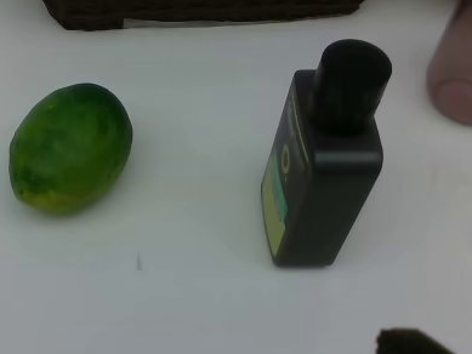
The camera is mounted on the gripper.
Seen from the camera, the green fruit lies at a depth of 39.2 centimetres.
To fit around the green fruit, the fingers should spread 6.2 centimetres.
